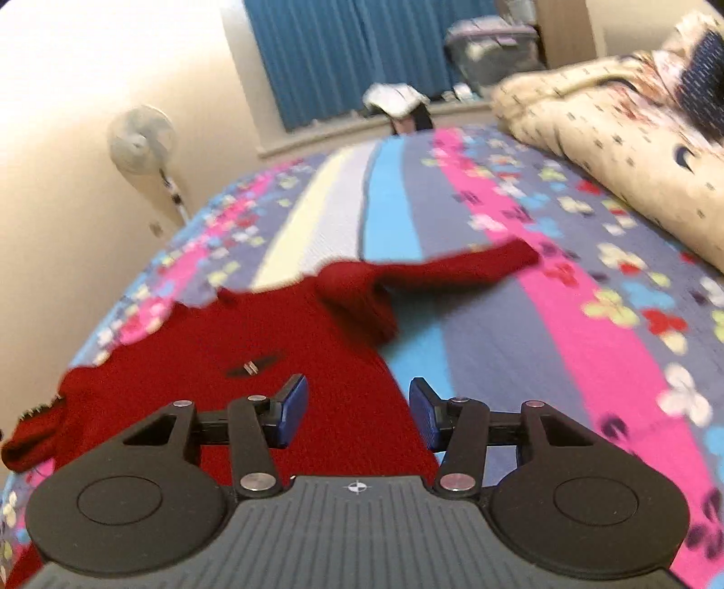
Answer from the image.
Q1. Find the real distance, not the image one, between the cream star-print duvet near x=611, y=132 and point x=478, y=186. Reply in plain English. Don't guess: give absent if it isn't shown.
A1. Straight-line distance, the cream star-print duvet near x=611, y=132 to point x=478, y=186: 14.2 in.

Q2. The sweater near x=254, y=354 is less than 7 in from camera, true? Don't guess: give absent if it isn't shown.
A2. No.

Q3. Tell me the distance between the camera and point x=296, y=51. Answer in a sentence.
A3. Measured from the camera, point x=296, y=51 is 80.3 in away.

